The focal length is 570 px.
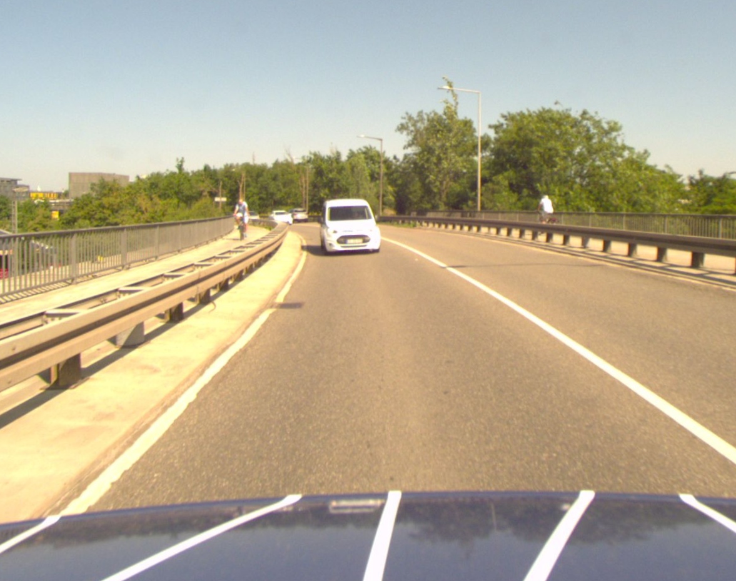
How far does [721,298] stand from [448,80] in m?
36.6

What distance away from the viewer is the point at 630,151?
35.5m

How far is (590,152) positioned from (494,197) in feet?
23.5

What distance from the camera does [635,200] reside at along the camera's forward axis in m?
35.4

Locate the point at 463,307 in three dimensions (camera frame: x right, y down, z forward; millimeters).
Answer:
(1554, 238, 9121)

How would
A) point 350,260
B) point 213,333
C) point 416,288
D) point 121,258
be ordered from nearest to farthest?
1. point 213,333
2. point 416,288
3. point 121,258
4. point 350,260

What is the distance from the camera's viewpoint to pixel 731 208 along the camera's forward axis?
118ft

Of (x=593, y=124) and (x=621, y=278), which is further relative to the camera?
(x=593, y=124)

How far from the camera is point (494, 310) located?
28.5ft

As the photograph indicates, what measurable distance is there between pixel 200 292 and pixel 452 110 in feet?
122

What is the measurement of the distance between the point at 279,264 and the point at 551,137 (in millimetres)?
26461

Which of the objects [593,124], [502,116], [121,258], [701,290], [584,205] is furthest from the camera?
[502,116]

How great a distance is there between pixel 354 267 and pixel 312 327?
23.8ft

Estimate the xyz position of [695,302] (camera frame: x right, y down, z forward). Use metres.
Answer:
(5.26, 0.19, 8.97)

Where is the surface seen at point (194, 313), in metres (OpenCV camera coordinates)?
(-2.52, 0.31, 8.67)

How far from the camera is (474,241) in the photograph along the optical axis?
23.1 meters

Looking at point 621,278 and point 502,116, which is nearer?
point 621,278

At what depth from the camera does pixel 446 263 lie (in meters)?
15.6

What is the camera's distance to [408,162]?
46877 millimetres

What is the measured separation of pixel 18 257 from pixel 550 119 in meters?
33.9

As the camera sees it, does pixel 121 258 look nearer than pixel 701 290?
No

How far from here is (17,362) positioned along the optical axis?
12.3 feet

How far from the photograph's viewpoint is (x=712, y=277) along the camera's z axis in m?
10.7
